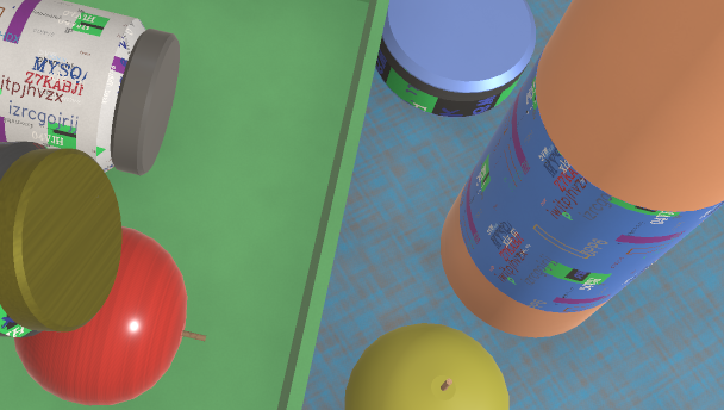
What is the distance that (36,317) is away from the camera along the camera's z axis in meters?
0.328

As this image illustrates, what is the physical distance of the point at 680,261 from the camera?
1.704 ft

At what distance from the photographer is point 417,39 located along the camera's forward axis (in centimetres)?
50.9

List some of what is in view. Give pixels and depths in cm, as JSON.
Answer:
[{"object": "can", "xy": [454, 38], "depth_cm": 51.3}]

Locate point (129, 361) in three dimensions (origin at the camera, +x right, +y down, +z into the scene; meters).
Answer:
(-0.093, 0.062, 0.389)

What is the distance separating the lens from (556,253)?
15.73 inches

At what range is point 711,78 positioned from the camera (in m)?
0.279

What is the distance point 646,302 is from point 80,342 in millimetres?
284

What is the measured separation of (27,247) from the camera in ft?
1.051

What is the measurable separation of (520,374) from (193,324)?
0.523 feet

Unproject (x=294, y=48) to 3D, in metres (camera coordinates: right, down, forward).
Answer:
(-0.037, -0.086, 0.533)

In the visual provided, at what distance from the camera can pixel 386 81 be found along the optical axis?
0.529 m

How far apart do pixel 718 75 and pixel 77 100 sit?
0.269m

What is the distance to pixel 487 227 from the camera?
1.409 feet

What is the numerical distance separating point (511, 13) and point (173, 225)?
0.210 m
